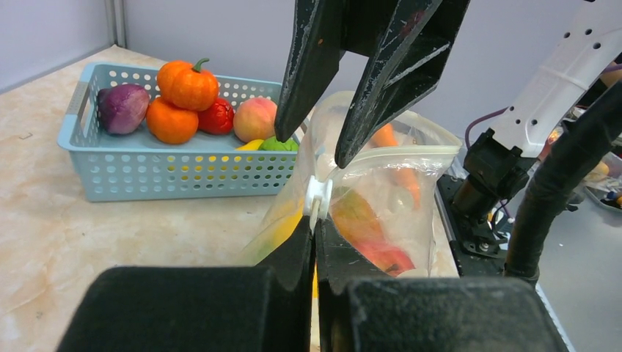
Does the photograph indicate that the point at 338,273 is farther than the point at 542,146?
No

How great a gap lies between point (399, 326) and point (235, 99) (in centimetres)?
54.4

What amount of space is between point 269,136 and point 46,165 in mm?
291

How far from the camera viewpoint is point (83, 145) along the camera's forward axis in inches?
13.99

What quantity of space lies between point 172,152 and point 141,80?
0.667 ft

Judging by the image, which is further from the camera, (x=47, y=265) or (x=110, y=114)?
(x=110, y=114)

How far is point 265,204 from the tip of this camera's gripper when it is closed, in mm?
299

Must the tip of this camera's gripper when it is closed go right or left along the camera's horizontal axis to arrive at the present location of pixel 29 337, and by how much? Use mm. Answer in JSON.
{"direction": "left", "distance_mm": 229}

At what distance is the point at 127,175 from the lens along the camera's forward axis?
0.35 meters

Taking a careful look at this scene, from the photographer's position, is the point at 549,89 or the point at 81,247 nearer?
the point at 81,247

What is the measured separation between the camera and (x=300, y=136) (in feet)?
1.52

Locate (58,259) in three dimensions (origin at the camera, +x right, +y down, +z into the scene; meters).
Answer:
(-0.250, 0.081, 0.304)

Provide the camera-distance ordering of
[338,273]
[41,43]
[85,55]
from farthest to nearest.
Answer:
[85,55]
[41,43]
[338,273]

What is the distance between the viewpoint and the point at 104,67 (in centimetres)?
44.6

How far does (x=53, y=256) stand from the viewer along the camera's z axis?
30.4 cm

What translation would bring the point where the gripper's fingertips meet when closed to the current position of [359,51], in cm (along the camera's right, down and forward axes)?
(2.4, -9.0, 3.1)

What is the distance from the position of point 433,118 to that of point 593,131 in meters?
0.43

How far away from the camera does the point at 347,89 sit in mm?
751

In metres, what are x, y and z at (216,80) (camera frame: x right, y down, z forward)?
(-0.149, -0.144, 0.474)

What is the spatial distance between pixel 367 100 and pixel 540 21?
0.73m

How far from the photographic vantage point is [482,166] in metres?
0.47

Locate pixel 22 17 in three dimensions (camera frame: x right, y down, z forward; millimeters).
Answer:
(-460, -249, 493)

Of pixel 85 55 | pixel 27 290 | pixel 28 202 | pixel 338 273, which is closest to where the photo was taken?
pixel 338 273

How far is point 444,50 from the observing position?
153mm

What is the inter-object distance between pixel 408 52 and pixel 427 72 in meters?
0.03

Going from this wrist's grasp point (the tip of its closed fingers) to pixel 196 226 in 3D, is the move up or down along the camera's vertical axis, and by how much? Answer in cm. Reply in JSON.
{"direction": "down", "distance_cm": 4.1}

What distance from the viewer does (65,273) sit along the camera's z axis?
0.970ft
